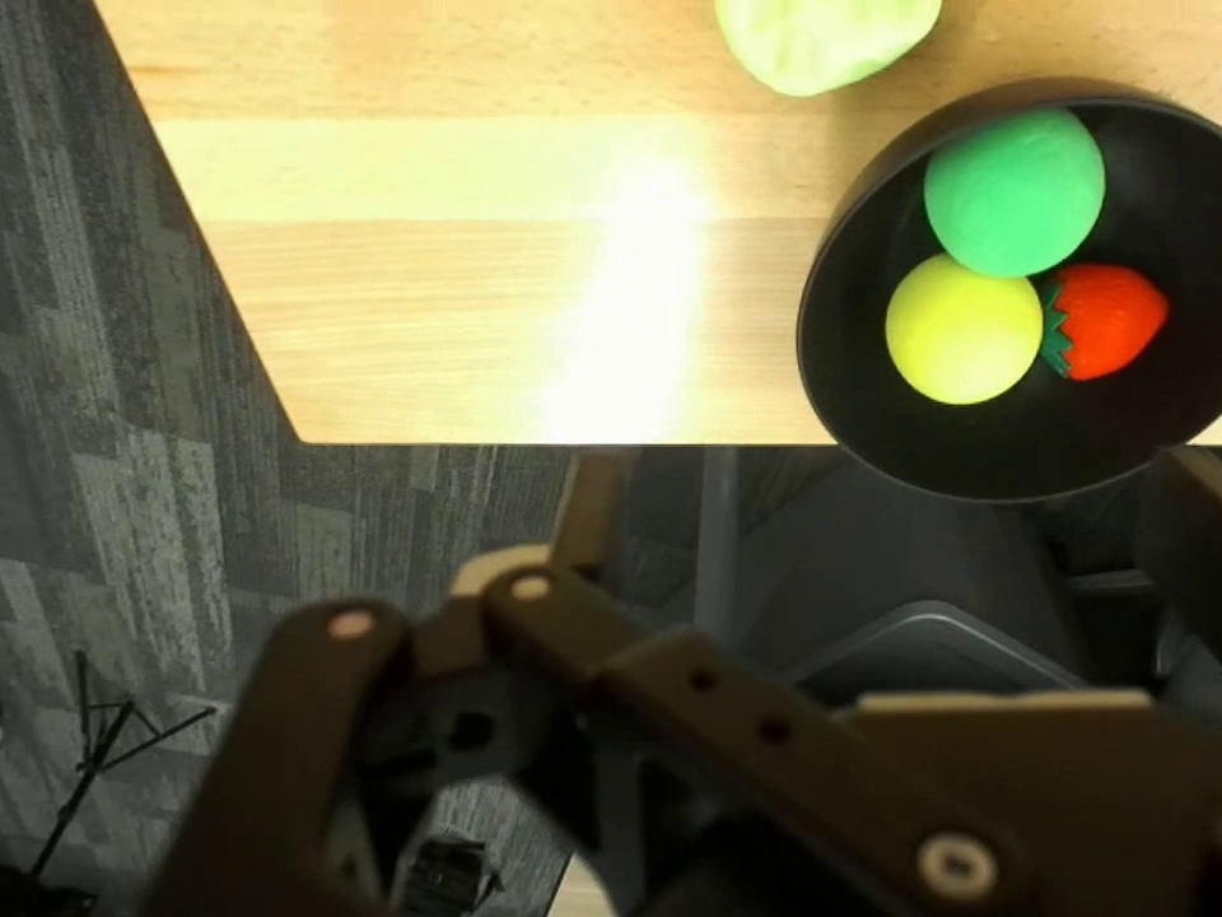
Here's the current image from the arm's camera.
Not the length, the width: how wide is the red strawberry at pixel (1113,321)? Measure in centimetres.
4.1 cm
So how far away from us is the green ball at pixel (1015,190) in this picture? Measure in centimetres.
29.5 cm
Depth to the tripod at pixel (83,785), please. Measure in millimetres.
2111 mm
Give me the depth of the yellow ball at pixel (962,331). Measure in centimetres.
33.6 cm
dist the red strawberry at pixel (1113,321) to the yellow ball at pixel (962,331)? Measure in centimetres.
6.2 cm
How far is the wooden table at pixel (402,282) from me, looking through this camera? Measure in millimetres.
396 mm
